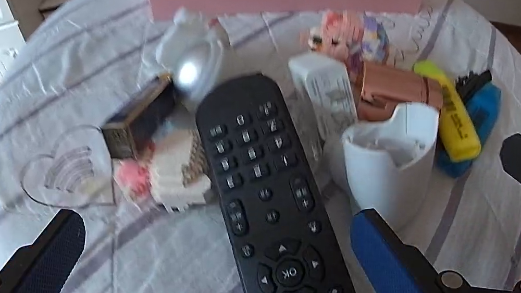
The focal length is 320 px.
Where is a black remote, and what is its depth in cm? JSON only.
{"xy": [277, 224], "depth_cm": 12.6}
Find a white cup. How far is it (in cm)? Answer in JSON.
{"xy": [387, 164], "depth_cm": 12.1}
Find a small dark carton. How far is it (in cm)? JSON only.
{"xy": [142, 120], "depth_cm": 17.8}
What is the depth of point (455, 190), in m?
0.151
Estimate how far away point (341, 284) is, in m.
0.105
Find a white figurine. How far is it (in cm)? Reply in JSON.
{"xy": [191, 49], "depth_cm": 20.2}
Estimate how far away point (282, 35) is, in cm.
26.8
